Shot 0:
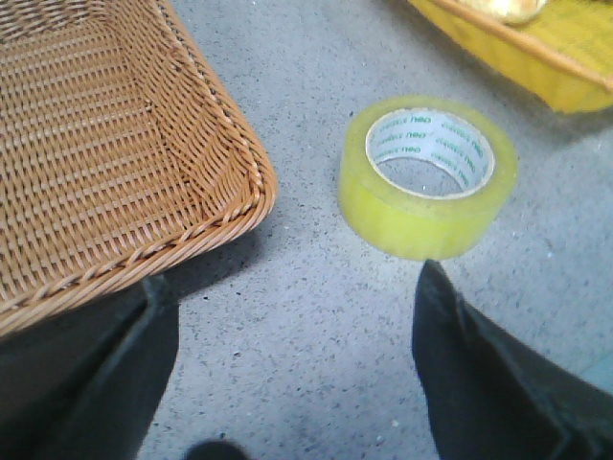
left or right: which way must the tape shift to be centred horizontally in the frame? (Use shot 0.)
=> left
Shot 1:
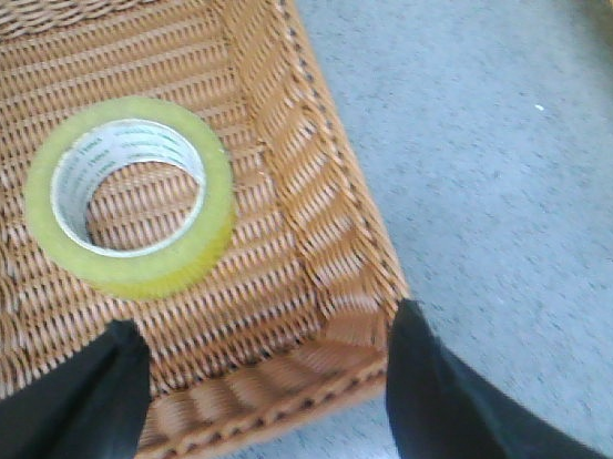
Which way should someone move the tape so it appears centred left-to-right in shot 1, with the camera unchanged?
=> right
